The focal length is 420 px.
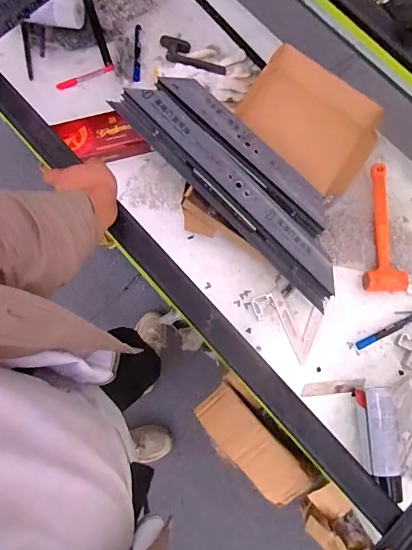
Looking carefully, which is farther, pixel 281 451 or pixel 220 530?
pixel 220 530

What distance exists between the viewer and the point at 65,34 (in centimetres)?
96.4

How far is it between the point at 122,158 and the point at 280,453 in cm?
87.5

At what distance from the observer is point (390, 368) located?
0.84 metres

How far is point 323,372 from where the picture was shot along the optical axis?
0.84 metres

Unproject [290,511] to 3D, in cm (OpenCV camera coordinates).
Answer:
(24.9, 69.6, 123.1)

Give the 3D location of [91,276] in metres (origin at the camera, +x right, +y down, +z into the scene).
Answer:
(-0.410, 0.007, 1.496)

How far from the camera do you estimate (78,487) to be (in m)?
0.36

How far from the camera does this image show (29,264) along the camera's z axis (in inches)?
15.11

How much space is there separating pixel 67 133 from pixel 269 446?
95.2 cm

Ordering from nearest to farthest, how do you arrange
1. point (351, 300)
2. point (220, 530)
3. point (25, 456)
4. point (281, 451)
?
point (25, 456) → point (351, 300) → point (281, 451) → point (220, 530)

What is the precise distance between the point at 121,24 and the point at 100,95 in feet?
0.63

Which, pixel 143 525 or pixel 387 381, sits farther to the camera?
pixel 387 381

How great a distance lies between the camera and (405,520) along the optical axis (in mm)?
566

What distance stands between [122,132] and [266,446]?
2.956 ft

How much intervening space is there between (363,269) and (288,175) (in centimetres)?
25.9

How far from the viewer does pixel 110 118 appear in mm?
889

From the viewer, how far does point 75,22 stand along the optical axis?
95.1 cm

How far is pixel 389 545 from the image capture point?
0.55 meters

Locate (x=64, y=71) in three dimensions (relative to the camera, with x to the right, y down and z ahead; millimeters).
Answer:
(-327, -469, 963)

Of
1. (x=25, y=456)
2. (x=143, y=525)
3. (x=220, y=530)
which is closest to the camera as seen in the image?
(x=25, y=456)

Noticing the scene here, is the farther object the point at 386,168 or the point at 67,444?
the point at 386,168

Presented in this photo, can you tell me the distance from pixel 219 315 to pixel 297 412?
182mm
